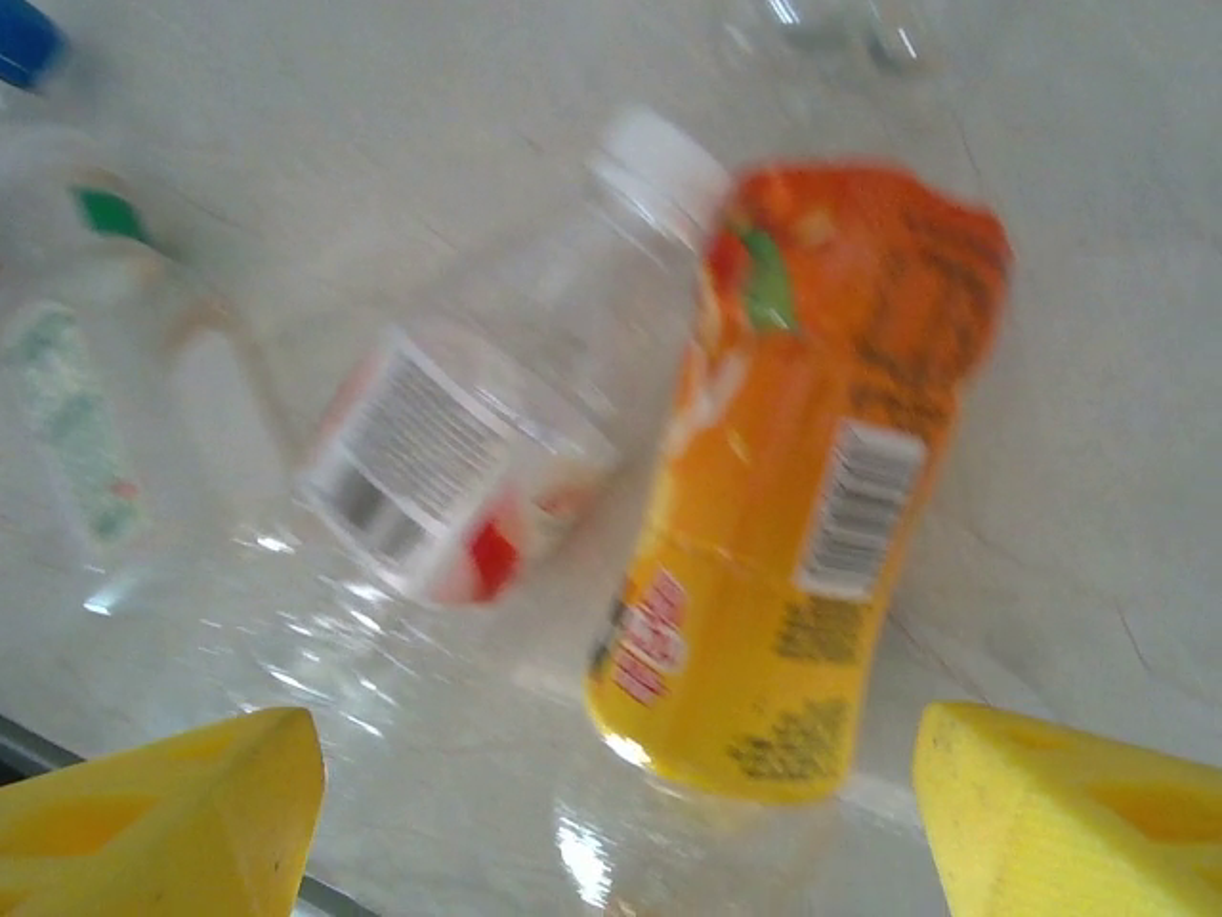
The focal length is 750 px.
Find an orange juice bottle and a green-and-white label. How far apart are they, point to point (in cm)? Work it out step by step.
Orange juice bottle: at (854, 285), depth ≈ 13.4 cm
Green-and-white label: at (69, 419), depth ≈ 21.6 cm
Gap in the image plane ≈ 20.1 cm
Depth gap = 21.6 − 13.4 = 8.2 cm
Distance = √(gap in the image plane² + depth gap²) = √(20.1² + 8.2²) = 21.7 cm
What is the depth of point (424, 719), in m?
0.242
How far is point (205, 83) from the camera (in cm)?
27.5
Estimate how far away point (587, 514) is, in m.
0.220
